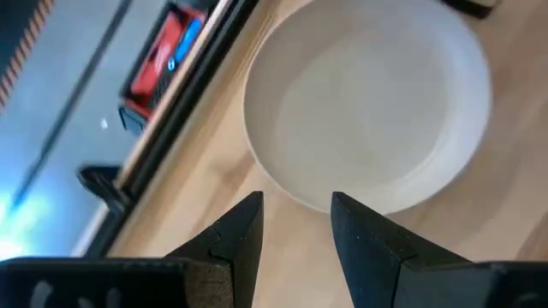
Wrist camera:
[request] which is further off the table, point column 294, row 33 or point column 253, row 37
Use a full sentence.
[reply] Of point column 294, row 33 and point column 253, row 37, point column 294, row 33 is higher.
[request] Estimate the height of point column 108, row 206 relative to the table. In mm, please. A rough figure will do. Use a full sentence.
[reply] Relative to the table, the height of point column 108, row 206 is 24 millimetres.
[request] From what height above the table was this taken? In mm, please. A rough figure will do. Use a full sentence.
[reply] The lens's height over the table is 266 millimetres.
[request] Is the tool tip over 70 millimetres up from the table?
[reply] yes
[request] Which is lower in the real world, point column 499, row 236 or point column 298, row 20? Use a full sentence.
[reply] The one that's lower is point column 499, row 236.
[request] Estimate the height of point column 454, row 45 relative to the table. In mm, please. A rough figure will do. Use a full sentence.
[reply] Measured up from the table, point column 454, row 45 is at 24 millimetres.
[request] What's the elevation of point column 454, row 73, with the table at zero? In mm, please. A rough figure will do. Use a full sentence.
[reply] Point column 454, row 73 is 17 millimetres above the table.
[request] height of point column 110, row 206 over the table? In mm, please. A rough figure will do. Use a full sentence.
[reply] Point column 110, row 206 is 25 millimetres above the table.
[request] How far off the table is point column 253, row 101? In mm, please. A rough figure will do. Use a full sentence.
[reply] Measured up from the table, point column 253, row 101 is at 24 millimetres.
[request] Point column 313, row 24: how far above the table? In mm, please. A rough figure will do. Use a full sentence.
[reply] Point column 313, row 24 is 20 millimetres above the table.
